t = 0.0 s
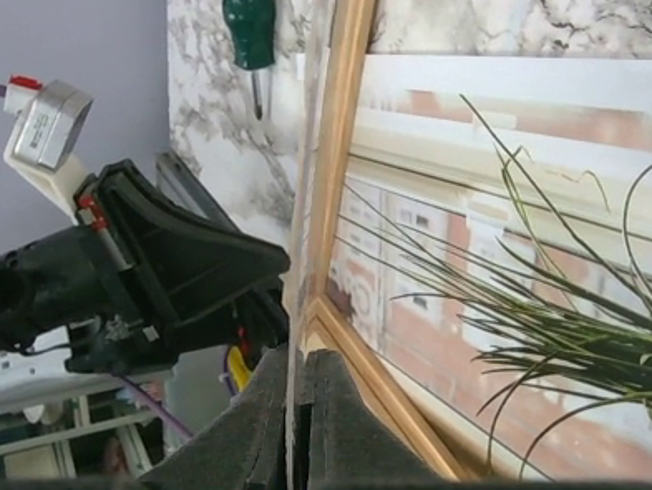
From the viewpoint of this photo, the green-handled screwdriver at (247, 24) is 44.6 cm away.
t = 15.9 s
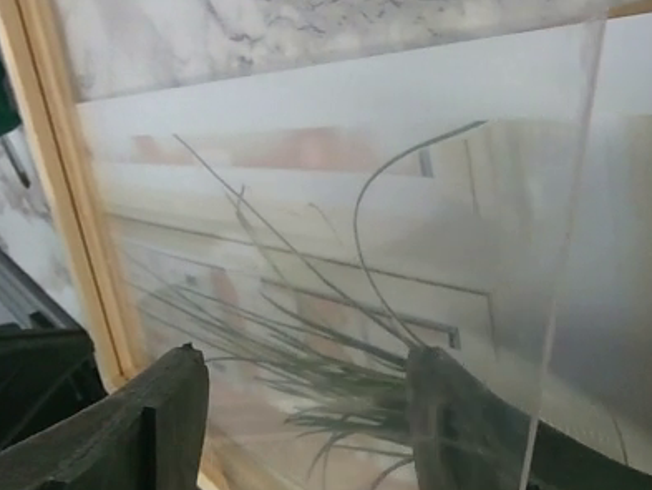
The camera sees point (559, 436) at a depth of 9.0 cm.
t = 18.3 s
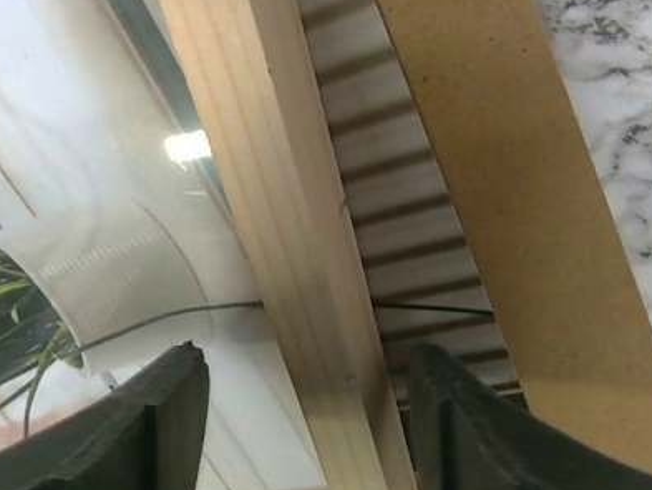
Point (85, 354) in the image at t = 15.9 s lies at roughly 37.1 cm from the camera.
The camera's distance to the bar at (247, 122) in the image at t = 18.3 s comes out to 11.0 cm.
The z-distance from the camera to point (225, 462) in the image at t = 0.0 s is 8.1 cm.
